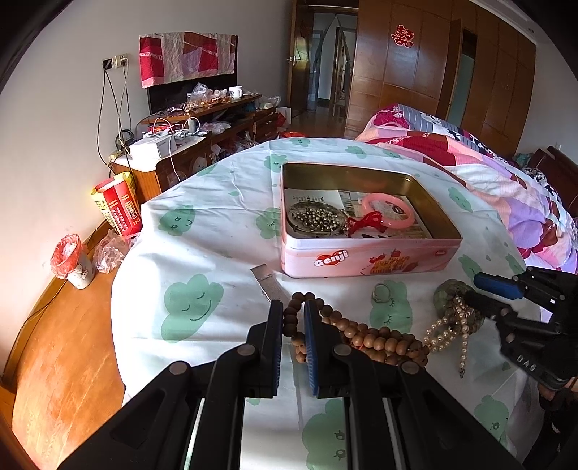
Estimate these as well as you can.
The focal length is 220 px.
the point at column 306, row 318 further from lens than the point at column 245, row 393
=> Yes.
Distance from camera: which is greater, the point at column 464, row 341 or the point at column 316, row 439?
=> point at column 464, row 341
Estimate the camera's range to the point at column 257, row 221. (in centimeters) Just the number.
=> 25.5
